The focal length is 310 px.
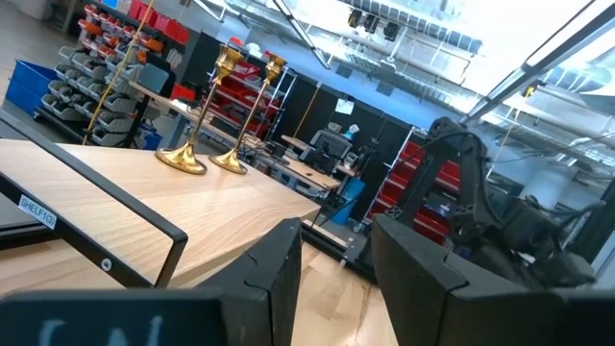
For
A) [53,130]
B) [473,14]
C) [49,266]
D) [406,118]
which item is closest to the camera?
[49,266]

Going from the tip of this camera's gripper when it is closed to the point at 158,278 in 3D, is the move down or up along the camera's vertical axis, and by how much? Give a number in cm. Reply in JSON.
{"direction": "down", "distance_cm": 3.7}

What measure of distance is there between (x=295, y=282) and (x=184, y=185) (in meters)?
0.281

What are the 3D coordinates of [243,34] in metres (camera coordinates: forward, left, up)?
(5.015, 1.076, 2.294)

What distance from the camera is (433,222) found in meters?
4.054

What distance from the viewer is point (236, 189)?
412 millimetres

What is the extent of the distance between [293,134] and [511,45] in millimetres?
3008

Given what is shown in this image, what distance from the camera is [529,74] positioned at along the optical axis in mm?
3000

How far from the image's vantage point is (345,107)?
476.7 cm

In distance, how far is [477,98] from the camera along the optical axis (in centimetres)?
412.9

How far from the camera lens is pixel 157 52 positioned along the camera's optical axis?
2.576 meters

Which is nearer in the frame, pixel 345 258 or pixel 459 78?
pixel 345 258

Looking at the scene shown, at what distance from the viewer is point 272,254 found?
0.074 metres

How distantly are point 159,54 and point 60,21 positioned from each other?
3.925 m

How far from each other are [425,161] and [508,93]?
11.659 feet

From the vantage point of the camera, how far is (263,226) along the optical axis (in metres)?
0.330

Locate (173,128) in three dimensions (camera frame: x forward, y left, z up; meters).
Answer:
(2.751, 1.212, 0.421)

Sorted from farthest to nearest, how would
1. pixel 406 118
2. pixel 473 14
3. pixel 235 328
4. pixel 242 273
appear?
pixel 406 118, pixel 473 14, pixel 242 273, pixel 235 328

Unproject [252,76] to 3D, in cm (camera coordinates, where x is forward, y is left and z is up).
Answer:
(512.8, 95.4, 164.0)

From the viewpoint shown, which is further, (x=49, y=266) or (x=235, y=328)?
(x=49, y=266)

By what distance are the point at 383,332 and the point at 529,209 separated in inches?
12.44

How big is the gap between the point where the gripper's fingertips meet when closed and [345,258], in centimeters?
68.0

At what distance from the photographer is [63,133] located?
275.6cm

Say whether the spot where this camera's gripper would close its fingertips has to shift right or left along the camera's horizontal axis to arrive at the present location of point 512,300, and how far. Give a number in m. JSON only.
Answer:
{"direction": "right", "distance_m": 0.018}

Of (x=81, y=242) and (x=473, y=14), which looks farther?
(x=473, y=14)

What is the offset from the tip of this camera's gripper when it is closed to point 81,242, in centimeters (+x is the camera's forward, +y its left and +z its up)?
(7.6, 14.8, -2.1)

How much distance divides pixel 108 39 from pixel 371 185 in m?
3.521
